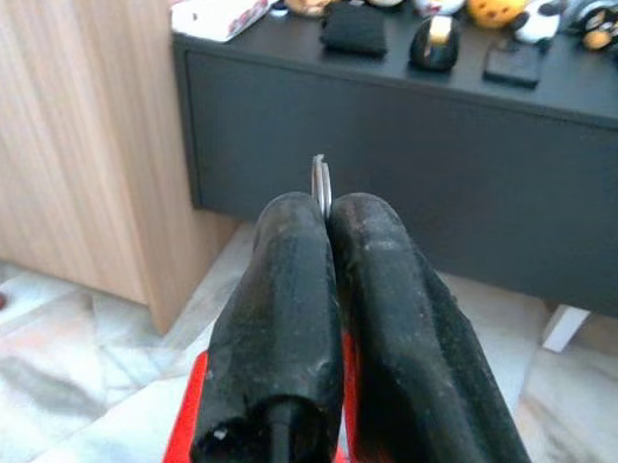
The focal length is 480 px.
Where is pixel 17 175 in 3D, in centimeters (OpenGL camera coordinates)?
(-50.9, 9.7, -80.8)

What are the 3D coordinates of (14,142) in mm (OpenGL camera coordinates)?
(-480, 145, -753)

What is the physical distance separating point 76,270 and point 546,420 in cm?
95.6

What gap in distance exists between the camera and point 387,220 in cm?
8.0

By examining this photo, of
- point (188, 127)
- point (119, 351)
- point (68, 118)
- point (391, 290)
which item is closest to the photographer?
point (391, 290)

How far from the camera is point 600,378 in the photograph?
0.99m

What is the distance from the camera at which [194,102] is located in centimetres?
80.7

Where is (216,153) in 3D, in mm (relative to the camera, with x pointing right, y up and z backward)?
(-170, 144, -865)

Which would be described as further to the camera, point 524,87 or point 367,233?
point 524,87

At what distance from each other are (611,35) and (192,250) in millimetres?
881

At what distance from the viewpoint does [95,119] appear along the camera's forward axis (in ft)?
2.18

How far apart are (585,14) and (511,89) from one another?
324 millimetres

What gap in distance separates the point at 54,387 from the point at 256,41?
736 mm

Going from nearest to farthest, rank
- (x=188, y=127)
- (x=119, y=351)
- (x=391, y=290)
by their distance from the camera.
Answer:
(x=391, y=290), (x=188, y=127), (x=119, y=351)

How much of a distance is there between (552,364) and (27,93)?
1.09 metres

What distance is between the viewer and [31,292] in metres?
1.06

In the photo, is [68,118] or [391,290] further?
[68,118]

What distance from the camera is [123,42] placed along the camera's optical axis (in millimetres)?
647

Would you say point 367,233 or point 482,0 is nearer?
point 367,233

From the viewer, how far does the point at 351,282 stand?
6.8 cm

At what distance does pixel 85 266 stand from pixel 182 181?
257 mm

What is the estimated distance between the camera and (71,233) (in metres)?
0.86

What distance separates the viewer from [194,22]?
0.72 metres
